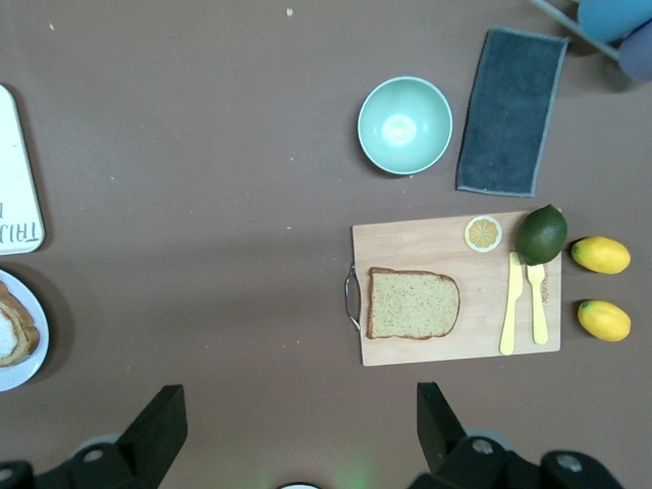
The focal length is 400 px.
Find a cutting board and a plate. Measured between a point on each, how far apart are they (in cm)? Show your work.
Cutting board: pixel (431, 245), depth ~ 62.4 cm
Plate: pixel (25, 297), depth ~ 62.8 cm
Offset in the image plane ~ 65.5 cm
Depth offset = 62.8 - 62.4 = 0.4 cm
Straight-line distance = sqrt(offset in the image plane**2 + depth offset**2) = sqrt(65.5**2 + 0.4**2) = 65.5 cm
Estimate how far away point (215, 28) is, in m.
0.59
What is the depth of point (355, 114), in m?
0.60
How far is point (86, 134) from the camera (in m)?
0.61
